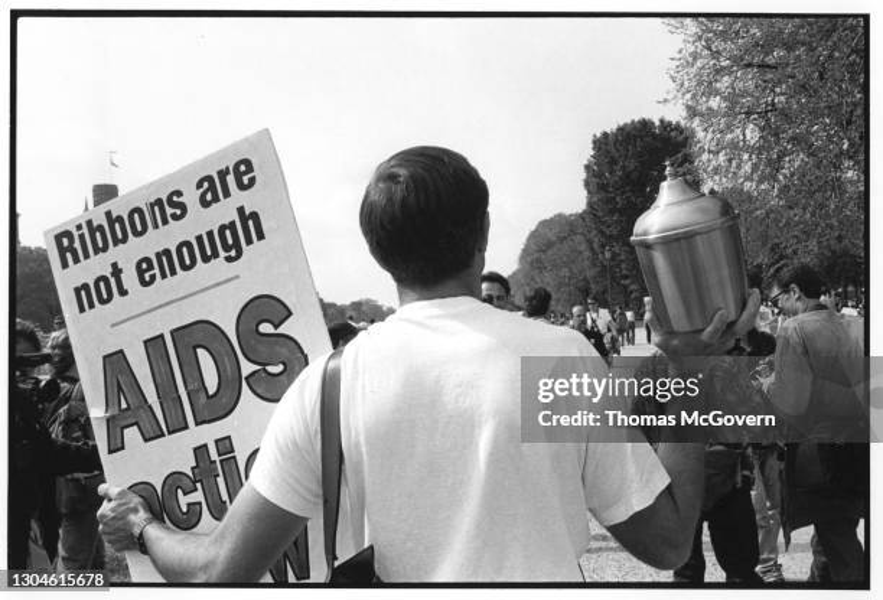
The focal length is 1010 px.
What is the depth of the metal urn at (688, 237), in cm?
214.3
